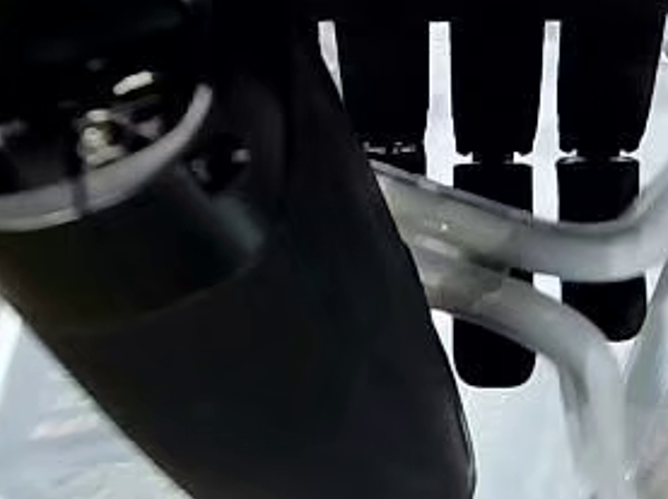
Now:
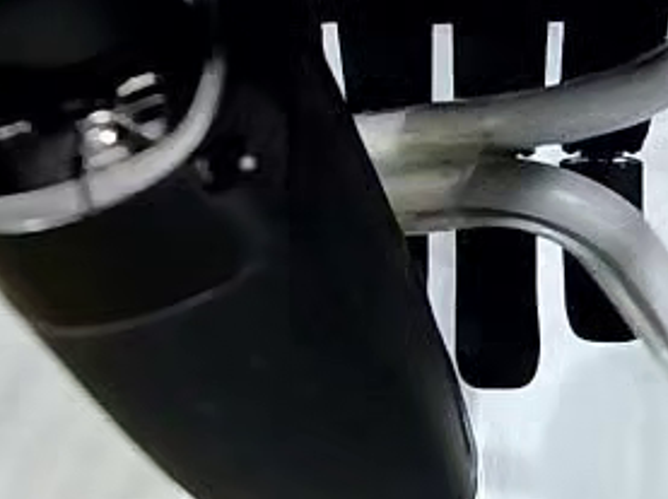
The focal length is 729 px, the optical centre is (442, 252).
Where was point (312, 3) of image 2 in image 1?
on the gripper
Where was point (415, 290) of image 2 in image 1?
on the gripper
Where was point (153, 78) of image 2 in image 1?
on the gripper
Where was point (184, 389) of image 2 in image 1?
on the gripper
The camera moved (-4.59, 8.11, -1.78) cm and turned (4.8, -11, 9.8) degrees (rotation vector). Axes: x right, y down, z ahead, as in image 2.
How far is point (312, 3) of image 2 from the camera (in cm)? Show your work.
Match in image 1: it moves with the camera, so can't triangulate
Depth by eye ≈ 6.5 cm
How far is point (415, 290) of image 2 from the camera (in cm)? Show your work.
Match in image 1: it moves with the camera, so can't triangulate
Depth by eye ≈ 7.5 cm
